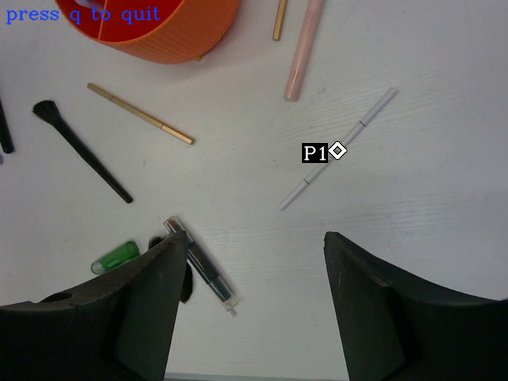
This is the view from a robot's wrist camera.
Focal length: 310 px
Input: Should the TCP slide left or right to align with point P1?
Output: Right.
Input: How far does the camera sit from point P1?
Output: 290 millimetres.
